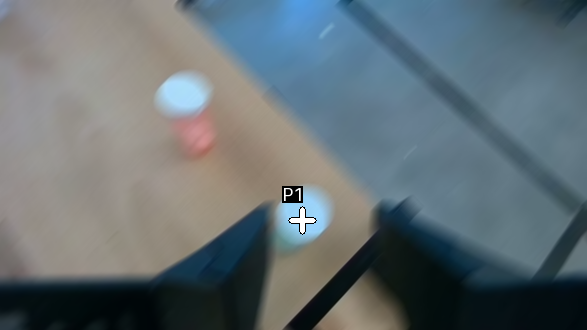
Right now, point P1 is 4.4 centimetres from the gripper tips.
